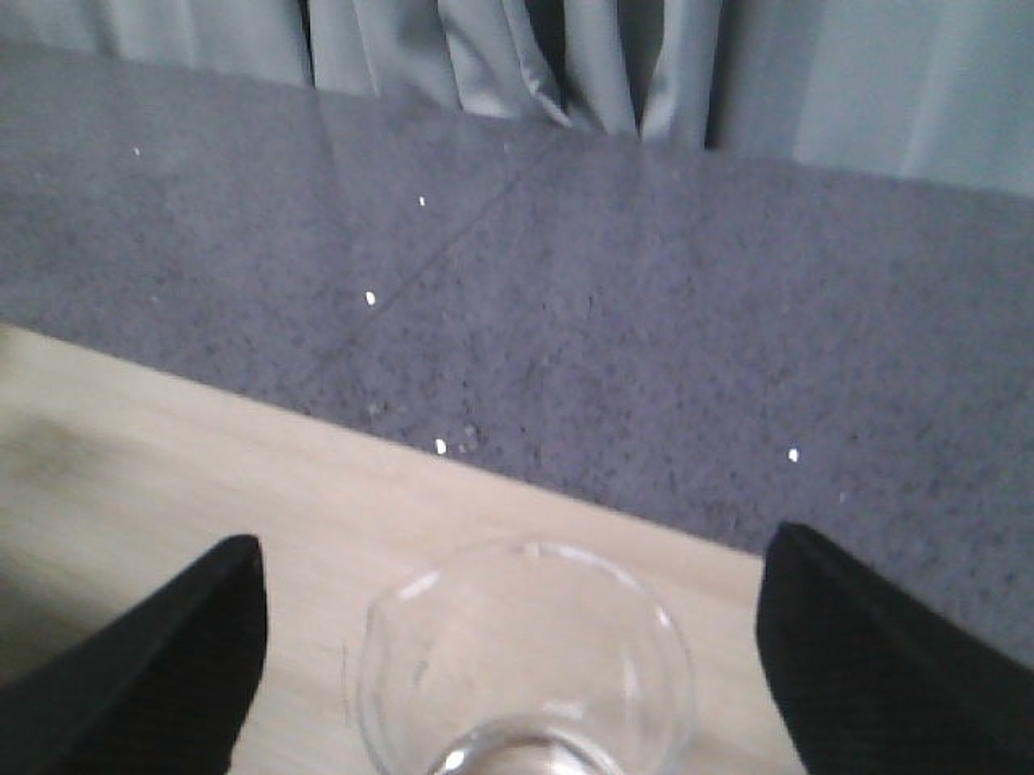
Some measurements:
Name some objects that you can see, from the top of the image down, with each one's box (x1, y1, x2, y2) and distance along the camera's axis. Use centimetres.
- gray curtain: [0, 0, 1034, 195], 43.1 cm
- clear glass cup: [351, 542, 695, 775], 18.3 cm

